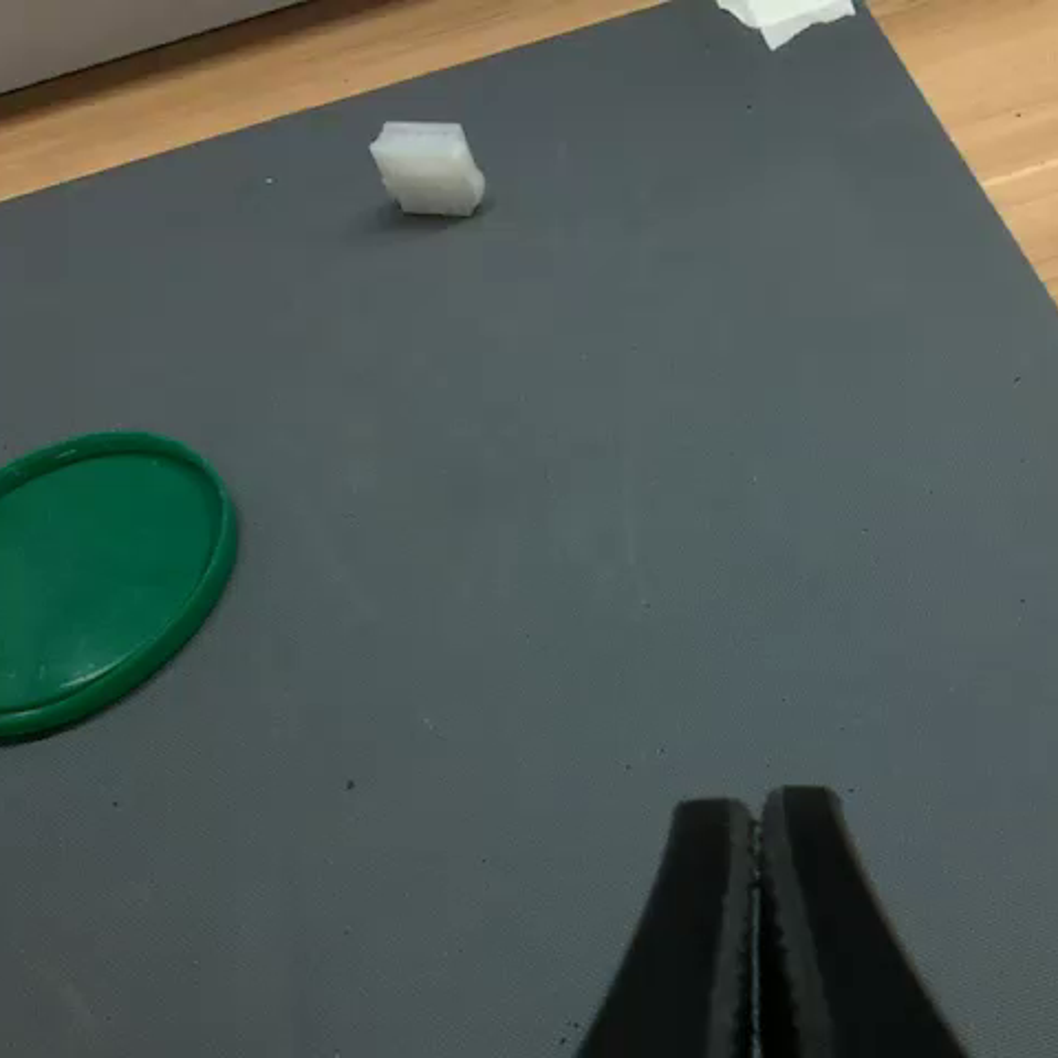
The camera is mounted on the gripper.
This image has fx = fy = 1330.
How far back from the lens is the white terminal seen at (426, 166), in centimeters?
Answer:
It's 38.7 centimeters away.
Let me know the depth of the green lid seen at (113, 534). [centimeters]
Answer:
Somewhere near 33.5 centimeters.
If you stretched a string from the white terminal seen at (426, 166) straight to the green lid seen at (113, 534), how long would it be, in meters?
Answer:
The distance is about 0.135 meters.
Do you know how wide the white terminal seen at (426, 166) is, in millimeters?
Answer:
It measures about 29 millimeters.
